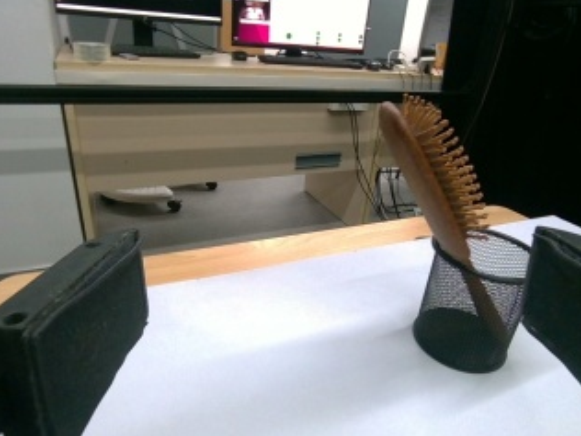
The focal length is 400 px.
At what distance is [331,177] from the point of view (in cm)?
203.6

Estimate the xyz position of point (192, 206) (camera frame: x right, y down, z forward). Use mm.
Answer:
(-501, -56, 2036)

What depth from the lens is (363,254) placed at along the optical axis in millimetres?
508

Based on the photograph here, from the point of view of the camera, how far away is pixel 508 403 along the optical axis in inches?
12.25

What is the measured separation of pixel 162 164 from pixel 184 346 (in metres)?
1.185

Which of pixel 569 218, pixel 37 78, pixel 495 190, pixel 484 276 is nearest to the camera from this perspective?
pixel 484 276

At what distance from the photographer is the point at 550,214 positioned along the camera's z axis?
145.6 cm

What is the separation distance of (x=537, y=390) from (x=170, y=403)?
293 millimetres

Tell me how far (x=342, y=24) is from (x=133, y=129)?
1.036 metres

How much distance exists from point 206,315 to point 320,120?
1312 millimetres

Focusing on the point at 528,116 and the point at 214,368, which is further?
the point at 528,116

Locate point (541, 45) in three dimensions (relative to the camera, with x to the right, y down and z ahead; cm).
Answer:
(86.4, -59.5, 136.2)

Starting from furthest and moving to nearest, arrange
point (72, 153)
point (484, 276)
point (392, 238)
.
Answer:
point (72, 153)
point (392, 238)
point (484, 276)

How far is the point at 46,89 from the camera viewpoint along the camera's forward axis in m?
0.916

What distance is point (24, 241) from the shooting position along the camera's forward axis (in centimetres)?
131.6

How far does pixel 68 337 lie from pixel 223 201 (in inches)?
82.27

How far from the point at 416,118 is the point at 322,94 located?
98.1 centimetres

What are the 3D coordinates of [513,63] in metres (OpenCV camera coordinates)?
(0.786, -0.544, 1.393)

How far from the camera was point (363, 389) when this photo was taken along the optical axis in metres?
0.314

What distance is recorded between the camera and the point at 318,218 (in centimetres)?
202.5

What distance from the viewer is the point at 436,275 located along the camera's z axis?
0.334 metres

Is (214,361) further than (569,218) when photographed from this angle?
No
